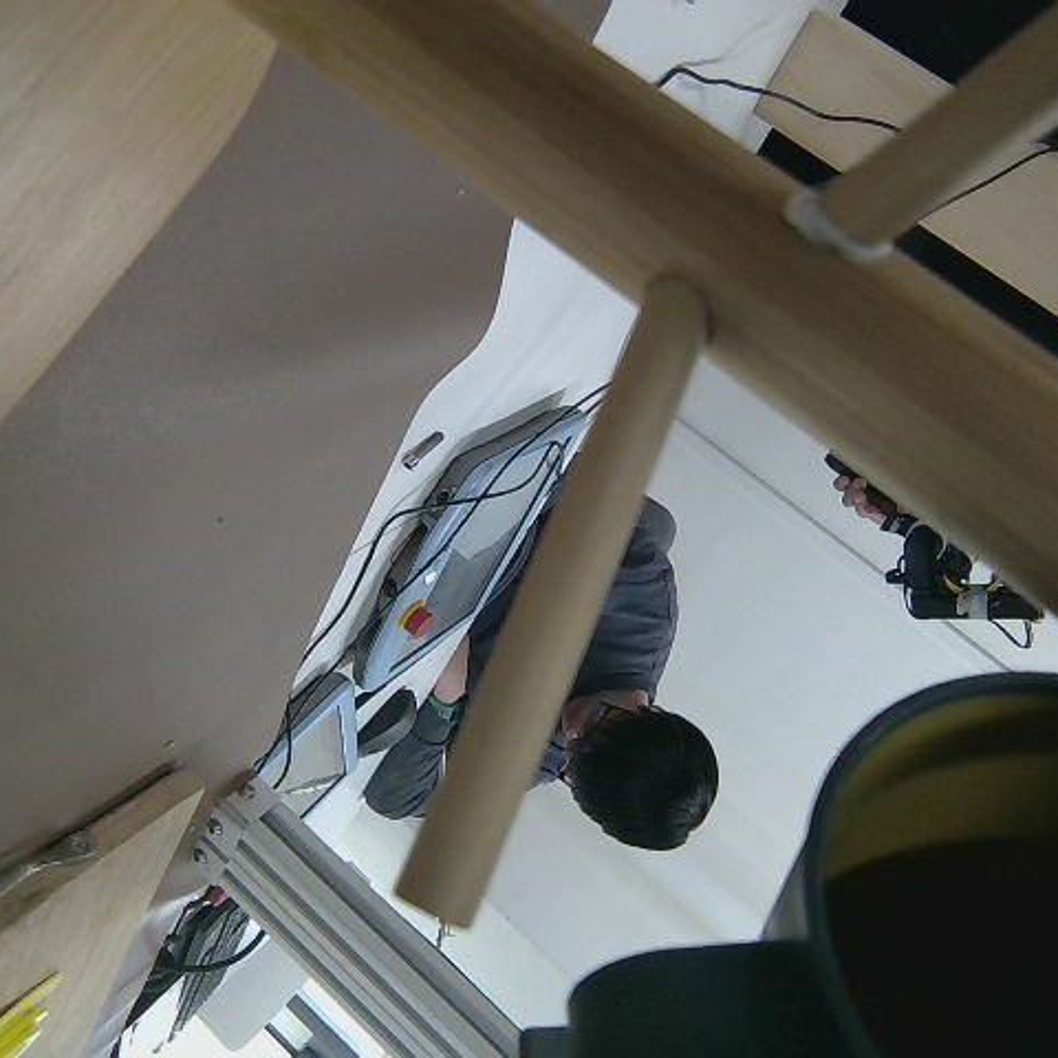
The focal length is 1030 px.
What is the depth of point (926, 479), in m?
0.123
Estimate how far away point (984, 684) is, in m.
0.128
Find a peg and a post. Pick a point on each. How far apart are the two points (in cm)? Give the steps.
Peg: pixel (543, 640), depth ≈ 11.6 cm
Post: pixel (796, 287), depth ≈ 12.3 cm
Difference in the image plane ≈ 5.2 cm
Depth difference = 12.3 - 11.6 = 0.7 cm
Total distance = sqrt(difference in the image plane^2 + depth difference^2) = sqrt(5.2^2 + 0.7^2) = 5.2 cm
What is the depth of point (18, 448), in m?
0.248
